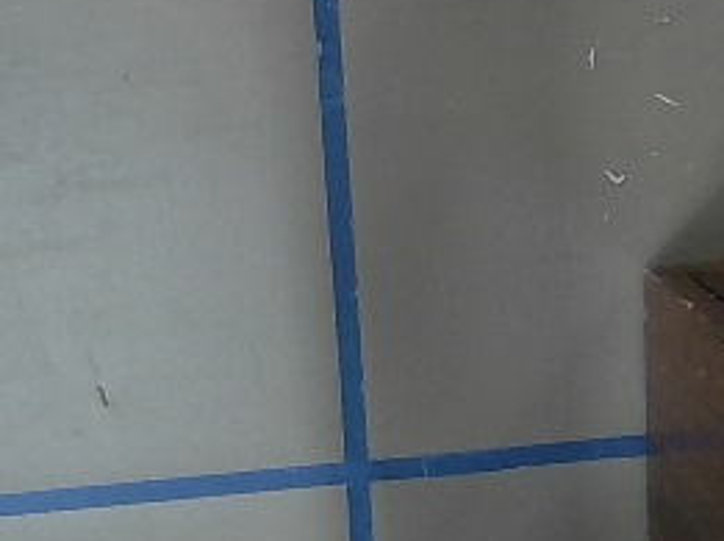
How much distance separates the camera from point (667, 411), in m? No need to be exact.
0.52
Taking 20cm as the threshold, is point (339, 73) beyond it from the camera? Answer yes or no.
yes
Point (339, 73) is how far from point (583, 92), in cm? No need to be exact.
10
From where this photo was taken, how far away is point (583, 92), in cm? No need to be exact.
51
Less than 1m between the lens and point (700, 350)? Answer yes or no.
yes
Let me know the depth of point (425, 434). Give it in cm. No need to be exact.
54
